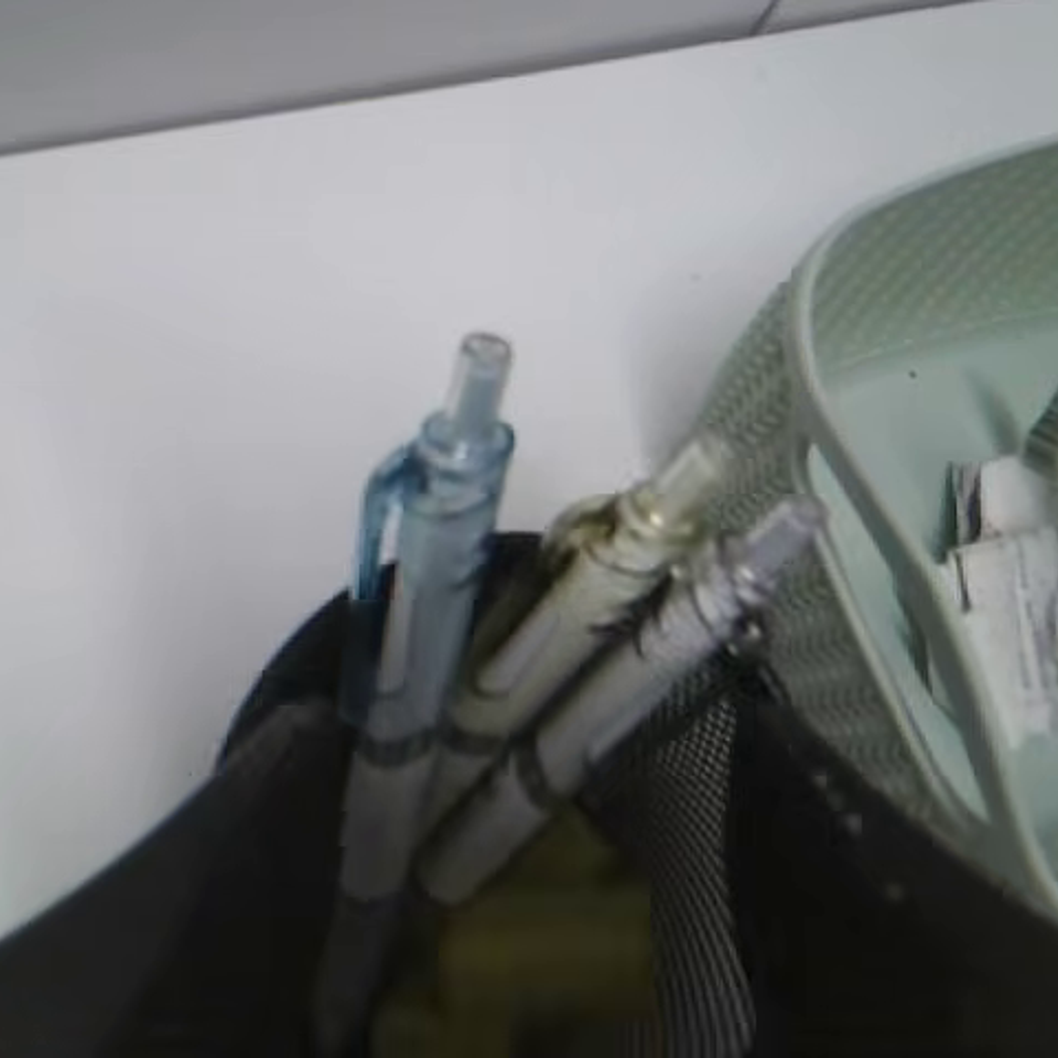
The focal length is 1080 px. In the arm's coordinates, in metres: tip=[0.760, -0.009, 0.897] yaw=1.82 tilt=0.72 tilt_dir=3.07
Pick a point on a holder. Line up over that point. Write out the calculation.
Holder: pixel (686, 884)
Spot straight below the gripper: (449, 786)
Gap right in the image ≈ 0.035 m
Gap up in the image ≈ -0.013 m
Image right, in the arm's axes = (cos(yaw), sin(yaw)) = (cos(1.82), sin(1.82)) = (-0.247, 0.969)
Image up, in the arm's axes = (-sin(yaw), cos(yaw)) = (-0.969, -0.247)
Move = gap right × image right + gap up × image up = 0.035 × (-0.247, 0.969) + (-0.013) × (-0.969, -0.247) = (0.004, 0.037) m
Goal = tip + move = (0.760, -0.009) + (0.004, 0.037) = (0.764, 0.028) m
Distance to move = √(0.004² + 0.037²) = 0.037 m
Lined up already (within 0.02 m)? 0.037 ≥ 0.02, so no
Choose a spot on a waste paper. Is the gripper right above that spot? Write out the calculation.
Waste paper: pixel (1017, 583)
Spot straight below the gripper: (449, 786)
Gap right in the image ≈ 0.154 m
Gap up in the image ≈ 0.054 m
Image right, in the arm's axes = (cos(yaw), sin(yaw)) = (cos(1.82), sin(1.82)) = (-0.247, 0.969)
Image up, in the arm's axes = (-sin(yaw), cos(yaw)) = (-0.969, -0.247)
Move = gap right × image right + gap up × image up = 0.154 × (-0.247, 0.969) + 0.054 × (-0.969, -0.247) = (-0.090, 0.136) m
Goal = tip + move = (0.760, -0.009) + (-0.090, 0.136) = (0.670, 0.127) m
Distance to move = √((-0.090)² + 0.136²) = 0.163 m
Lined up (within 0.02 m)? 0.163 ≥ 0.02, so no
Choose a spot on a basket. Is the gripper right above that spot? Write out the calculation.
Basket: pixel (951, 441)
Spot straight below the gripper: (449, 786)
Gap right in the image ≈ 0.153 m
Gap up in the image ≈ 0.096 m
Image right, in the arm's axes = (cos(yaw), sin(yaw)) = (cos(1.82), sin(1.82)) = (-0.247, 0.969)
Image up, in the arm's axes = (-sin(yaw), cos(yaw)) = (-0.969, -0.247)
Move = gap right × image right + gap up × image up = 0.153 × (-0.247, 0.969) + 0.096 × (-0.969, -0.247) = (-0.131, 0.125) m
Goal = tip + move = (0.760, -0.009) + (-0.131, 0.125) = (0.629, 0.116) m
Distance to move = √((-0.131)² + 0.125²) = 0.181 m
Lined up (within 0.02 m)? 0.181 ≥ 0.02, so no
